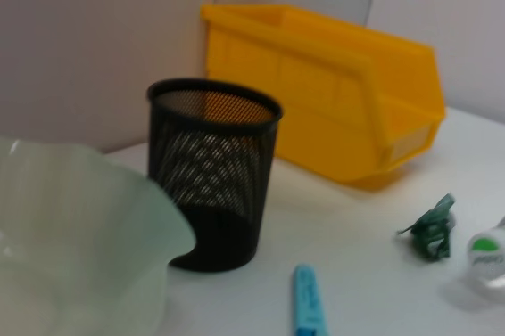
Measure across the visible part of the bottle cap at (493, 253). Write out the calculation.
True size ≈ 3.1 cm
Edge pixels: (486, 230), (501, 274)
Size in the image = sqrt((501 - 486)^2 + (274 - 230)^2) = 46 px
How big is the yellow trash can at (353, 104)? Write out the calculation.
True size ≈ 23.6 cm
Edge pixels: (207, 62), (436, 129)
Size in the image = sqrt((436 - 207)^2 + (129 - 62)^2) = 239 px
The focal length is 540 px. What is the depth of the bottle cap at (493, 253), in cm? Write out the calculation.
Depth = focal length * true size / size in the image = 540 * 3.1 / 46 = 36.4 cm
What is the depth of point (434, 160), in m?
0.61
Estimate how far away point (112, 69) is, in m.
0.45
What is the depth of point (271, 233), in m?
0.41
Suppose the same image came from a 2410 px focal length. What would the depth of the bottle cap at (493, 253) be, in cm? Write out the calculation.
Depth = focal length * true size / size in the image = 2410 * 3.1 / 46 = 162.4 cm
